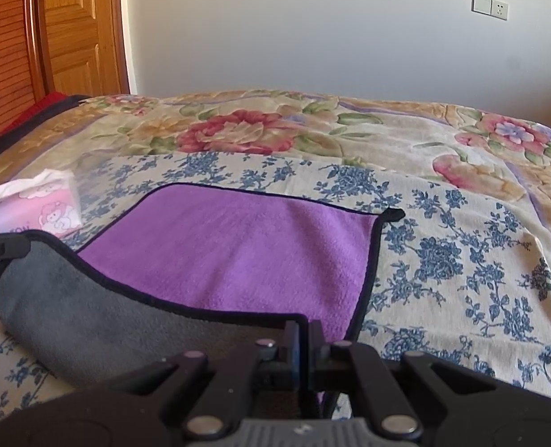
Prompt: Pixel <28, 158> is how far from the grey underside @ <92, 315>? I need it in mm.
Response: 630 millimetres

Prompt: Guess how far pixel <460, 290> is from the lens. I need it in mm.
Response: 240 millimetres

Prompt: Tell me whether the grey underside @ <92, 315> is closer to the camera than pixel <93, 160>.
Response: yes

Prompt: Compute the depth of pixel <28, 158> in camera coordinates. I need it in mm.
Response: 581 millimetres

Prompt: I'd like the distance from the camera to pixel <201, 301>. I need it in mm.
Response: 236 millimetres

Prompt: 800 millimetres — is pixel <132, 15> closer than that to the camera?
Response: no

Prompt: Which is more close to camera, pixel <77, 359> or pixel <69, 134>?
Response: pixel <77, 359>

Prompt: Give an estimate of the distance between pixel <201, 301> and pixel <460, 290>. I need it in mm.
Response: 208 millimetres

